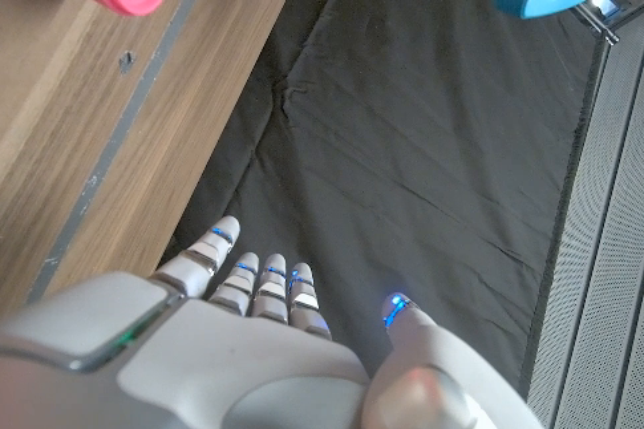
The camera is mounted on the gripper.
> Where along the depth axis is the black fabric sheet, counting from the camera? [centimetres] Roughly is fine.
67
